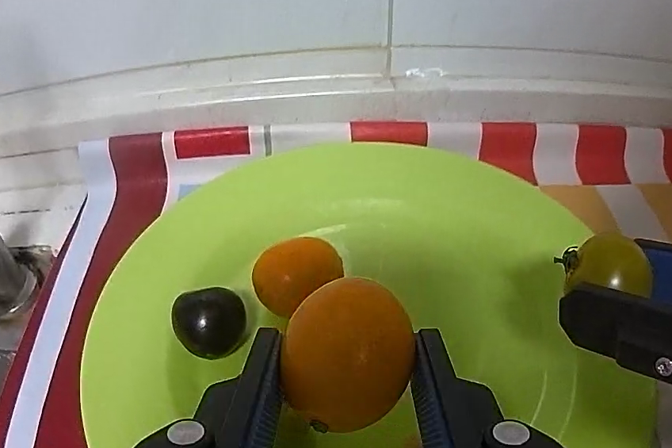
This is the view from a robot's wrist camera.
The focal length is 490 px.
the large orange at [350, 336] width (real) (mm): 30
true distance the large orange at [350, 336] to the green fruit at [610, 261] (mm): 81
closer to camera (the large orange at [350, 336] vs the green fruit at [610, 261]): large orange
